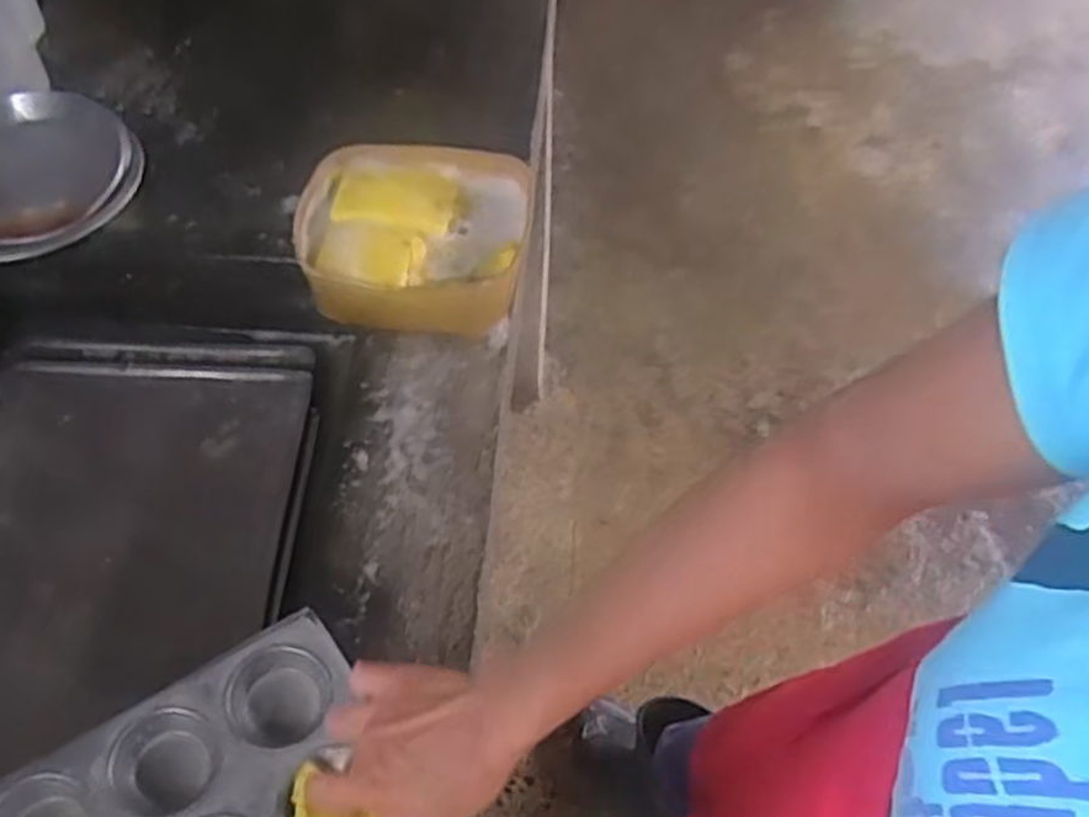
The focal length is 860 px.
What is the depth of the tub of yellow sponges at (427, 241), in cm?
78.0
